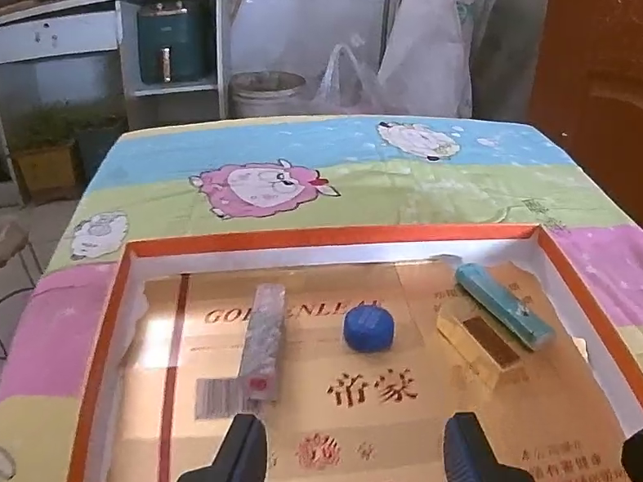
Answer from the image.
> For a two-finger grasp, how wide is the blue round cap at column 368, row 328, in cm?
3.1 cm
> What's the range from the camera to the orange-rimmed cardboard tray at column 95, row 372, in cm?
23.4 cm
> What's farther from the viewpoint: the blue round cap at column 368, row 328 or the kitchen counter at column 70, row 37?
the kitchen counter
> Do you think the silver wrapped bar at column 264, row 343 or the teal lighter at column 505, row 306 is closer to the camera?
the silver wrapped bar
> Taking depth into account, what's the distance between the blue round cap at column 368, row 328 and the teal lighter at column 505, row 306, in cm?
9.3 cm
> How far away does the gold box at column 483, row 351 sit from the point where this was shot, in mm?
274 mm
